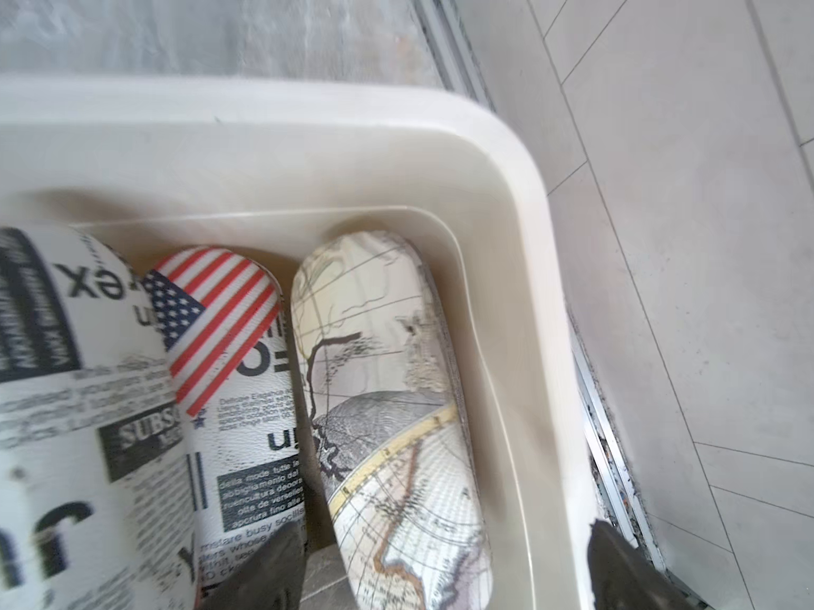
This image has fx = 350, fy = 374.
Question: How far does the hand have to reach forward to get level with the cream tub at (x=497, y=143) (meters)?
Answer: 0.077

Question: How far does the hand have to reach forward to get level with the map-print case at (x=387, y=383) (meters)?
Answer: 0.058

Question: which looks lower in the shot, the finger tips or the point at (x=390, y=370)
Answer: the finger tips

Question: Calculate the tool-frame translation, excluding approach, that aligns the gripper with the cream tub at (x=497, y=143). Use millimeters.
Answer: 19 right; 89 up

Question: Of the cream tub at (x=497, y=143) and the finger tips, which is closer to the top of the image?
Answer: the cream tub at (x=497, y=143)

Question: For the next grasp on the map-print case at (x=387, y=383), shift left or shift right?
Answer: left

